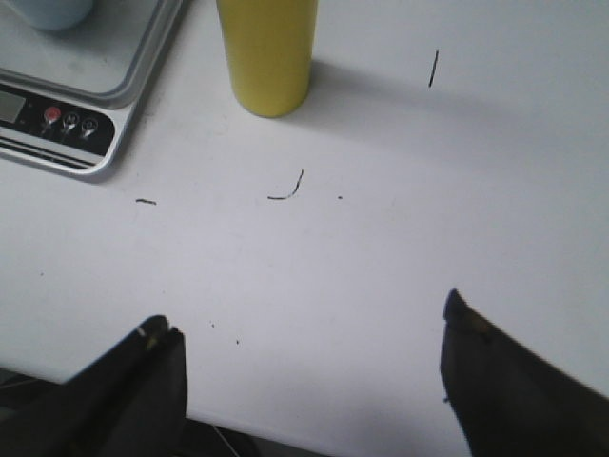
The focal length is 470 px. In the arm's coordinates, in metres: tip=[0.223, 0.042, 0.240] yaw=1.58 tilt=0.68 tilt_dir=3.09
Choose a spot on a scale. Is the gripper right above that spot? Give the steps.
Scale: at (72, 83)
Going straight down, the gripper lands at: (299, 363)
Offset right in the picture: about -0.160 m
Offset up in the picture: about 0.195 m
Picture right, in the arm's axes = (cos(yaw), sin(yaw)) = (cos(1.58), sin(1.58)) = (-0.009, 1.000)
Picture up, in the arm's axes = (-sin(yaw), cos(yaw)) = (-1.000, -0.009)
Move = offset right * picture right + offset up * picture up = -0.160 * (-0.009, 1.000) + 0.195 * (-1.000, -0.009) = (-0.194, -0.162) m
Goal = tip + move = (0.223, 0.042) + (-0.194, -0.162) = (0.029, -0.120) m
Length of the move = sqrt((-0.194)^2 + (-0.162)^2) = 0.253 m
Lined up (within 0.02 m)? 0.253 >= 0.02, so no
